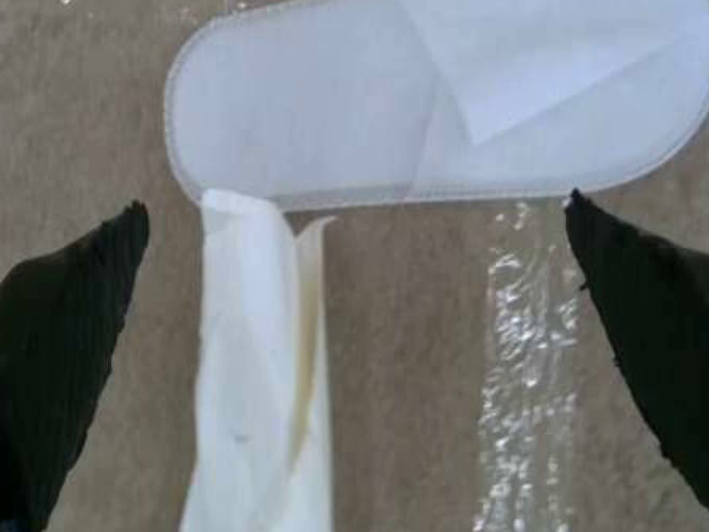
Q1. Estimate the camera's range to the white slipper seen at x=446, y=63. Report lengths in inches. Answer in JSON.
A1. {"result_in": 10.3}

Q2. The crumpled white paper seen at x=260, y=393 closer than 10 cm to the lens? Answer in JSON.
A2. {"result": false}

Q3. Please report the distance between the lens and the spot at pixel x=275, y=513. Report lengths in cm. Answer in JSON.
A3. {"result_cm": 20.7}

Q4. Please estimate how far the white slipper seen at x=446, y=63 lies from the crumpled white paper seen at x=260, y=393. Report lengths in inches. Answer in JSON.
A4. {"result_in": 6.0}

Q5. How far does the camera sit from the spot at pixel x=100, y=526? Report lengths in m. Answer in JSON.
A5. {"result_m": 0.259}

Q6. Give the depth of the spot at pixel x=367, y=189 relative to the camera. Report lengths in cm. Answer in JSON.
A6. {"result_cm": 26.1}

